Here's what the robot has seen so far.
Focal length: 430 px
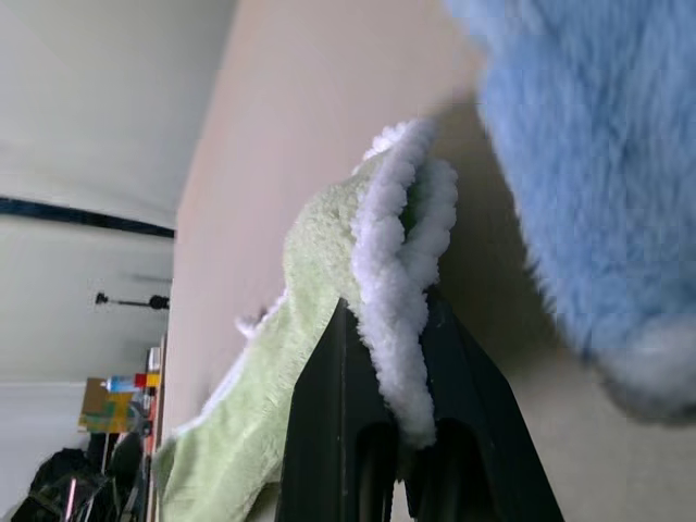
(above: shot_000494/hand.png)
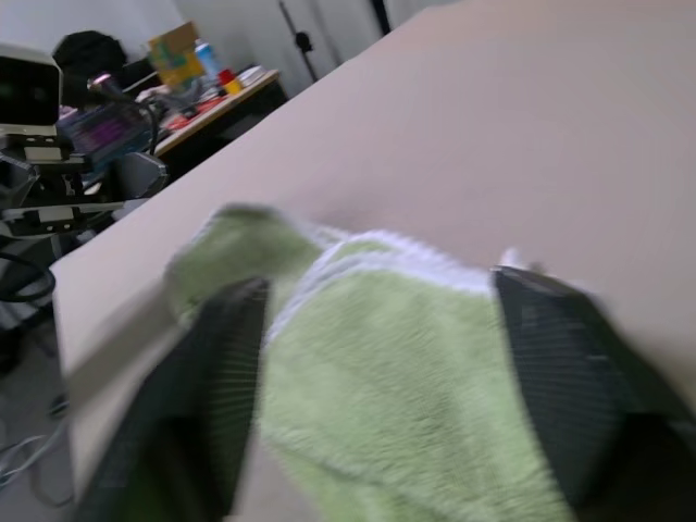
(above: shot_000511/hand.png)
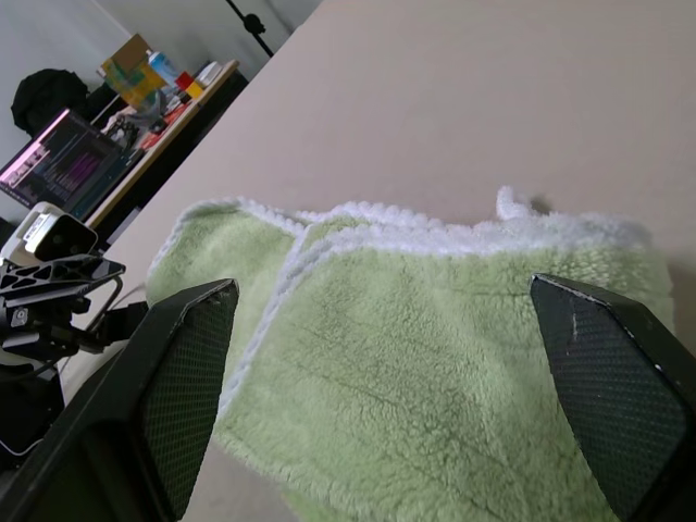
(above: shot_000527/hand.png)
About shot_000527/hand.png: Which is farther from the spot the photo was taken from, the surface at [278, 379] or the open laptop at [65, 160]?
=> Depth comparison of the surface at [278, 379] and the open laptop at [65, 160]: the farther is the open laptop at [65, 160].
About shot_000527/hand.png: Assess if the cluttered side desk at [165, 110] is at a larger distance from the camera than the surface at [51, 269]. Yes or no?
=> yes
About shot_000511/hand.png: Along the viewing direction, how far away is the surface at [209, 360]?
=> The depth of the surface at [209, 360] is 6.8 centimetres.
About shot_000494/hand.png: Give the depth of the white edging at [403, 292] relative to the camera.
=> The white edging at [403, 292] has a depth from the camera of 6.9 centimetres.
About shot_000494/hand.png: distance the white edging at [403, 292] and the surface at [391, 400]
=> Measured point to point, the white edging at [403, 292] and the surface at [391, 400] are 1.7 centimetres apart.
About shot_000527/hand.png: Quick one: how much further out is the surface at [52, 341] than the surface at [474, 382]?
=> The surface at [52, 341] sits deeper in the scene than the surface at [474, 382], by 18.0 centimetres.
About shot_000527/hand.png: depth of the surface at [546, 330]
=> The camera is separated from the surface at [546, 330] by 9.2 centimetres.
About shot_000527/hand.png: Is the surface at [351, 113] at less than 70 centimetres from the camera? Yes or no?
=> yes
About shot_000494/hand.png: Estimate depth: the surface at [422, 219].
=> The depth at the surface at [422, 219] is 8.5 centimetres.
